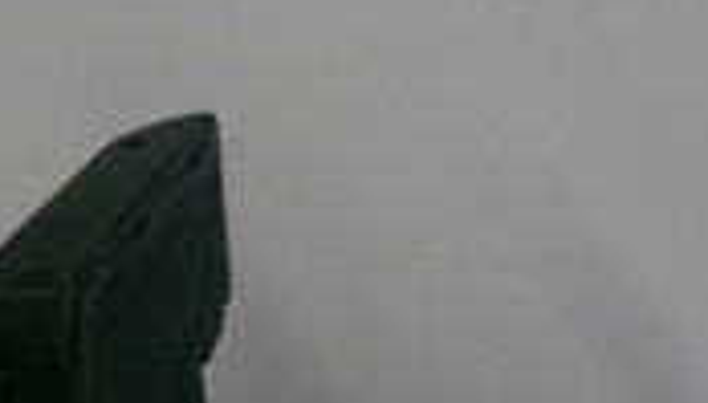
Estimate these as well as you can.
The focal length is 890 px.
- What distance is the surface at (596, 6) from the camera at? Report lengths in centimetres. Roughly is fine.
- 22 centimetres.
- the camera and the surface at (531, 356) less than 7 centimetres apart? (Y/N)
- N.
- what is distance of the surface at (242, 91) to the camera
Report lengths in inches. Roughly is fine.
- 7 inches.
